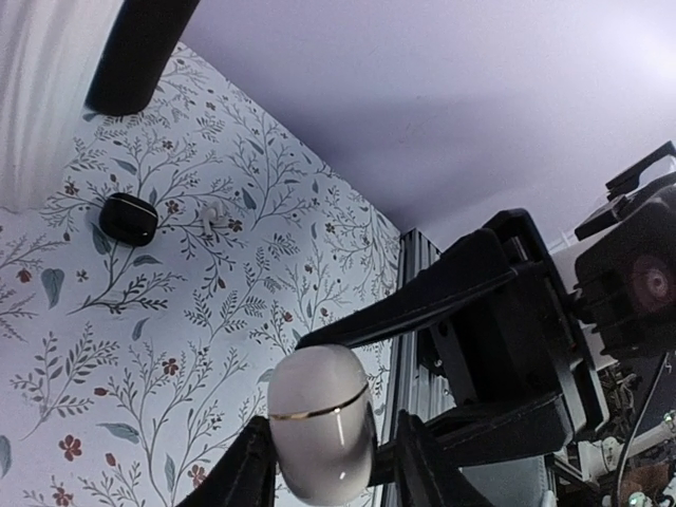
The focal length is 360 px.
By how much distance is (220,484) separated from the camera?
0.060 m

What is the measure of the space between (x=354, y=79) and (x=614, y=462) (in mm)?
1160

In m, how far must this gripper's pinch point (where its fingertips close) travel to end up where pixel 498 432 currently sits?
0.054

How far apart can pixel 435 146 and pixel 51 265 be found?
589 mm

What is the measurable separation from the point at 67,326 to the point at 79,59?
18.3cm

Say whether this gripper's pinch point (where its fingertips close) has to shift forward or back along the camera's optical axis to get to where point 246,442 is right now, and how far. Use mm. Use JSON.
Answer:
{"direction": "back", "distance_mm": 18}

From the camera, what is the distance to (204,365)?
0.277 meters

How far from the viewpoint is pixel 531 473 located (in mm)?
552

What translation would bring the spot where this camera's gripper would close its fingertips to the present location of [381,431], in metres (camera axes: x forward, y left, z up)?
(0.276, -0.053, -0.154)

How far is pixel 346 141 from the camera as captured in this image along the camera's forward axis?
0.630 m

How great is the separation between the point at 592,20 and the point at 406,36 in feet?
1.058

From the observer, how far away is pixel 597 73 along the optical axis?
451mm

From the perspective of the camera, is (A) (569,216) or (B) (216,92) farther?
(A) (569,216)

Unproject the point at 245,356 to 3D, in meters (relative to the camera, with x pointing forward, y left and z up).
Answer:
(0.311, 0.081, -0.098)

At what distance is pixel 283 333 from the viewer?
13.99 inches

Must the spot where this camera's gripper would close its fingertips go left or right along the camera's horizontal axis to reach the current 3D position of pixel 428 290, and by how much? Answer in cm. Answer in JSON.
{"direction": "right", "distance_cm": 3.1}

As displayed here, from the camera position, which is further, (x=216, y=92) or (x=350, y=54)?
(x=350, y=54)

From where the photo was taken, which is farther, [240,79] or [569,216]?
[569,216]

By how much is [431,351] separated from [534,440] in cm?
43.1

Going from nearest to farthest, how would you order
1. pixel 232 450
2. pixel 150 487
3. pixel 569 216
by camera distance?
1. pixel 232 450
2. pixel 150 487
3. pixel 569 216

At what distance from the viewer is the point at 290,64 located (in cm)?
55.8

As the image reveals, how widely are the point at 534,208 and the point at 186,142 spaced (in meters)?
0.627

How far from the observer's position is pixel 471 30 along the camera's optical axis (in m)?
0.469

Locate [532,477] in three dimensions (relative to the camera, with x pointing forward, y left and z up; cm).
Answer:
(54.6, -39.7, -45.9)

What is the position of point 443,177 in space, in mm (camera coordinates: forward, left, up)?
(641, -201, 132)

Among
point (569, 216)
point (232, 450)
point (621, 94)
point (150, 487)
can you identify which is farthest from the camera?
point (569, 216)

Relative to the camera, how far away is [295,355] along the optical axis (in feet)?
0.305
